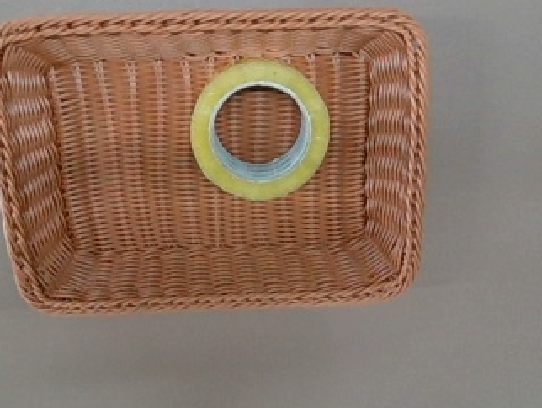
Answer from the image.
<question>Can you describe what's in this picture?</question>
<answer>A roll of yellowish tape sits inside a rectangular brown woven basket, seen from above.</answer>
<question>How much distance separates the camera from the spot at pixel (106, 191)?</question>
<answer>0.577 metres</answer>
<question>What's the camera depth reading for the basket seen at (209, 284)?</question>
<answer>0.564 metres</answer>
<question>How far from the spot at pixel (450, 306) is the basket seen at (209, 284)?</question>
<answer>0.247 metres</answer>
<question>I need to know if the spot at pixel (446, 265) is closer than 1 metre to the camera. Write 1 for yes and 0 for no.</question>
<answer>1</answer>
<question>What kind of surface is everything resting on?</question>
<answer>It is a plain grey surface.</answer>
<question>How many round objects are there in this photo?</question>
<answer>Just one.</answer>
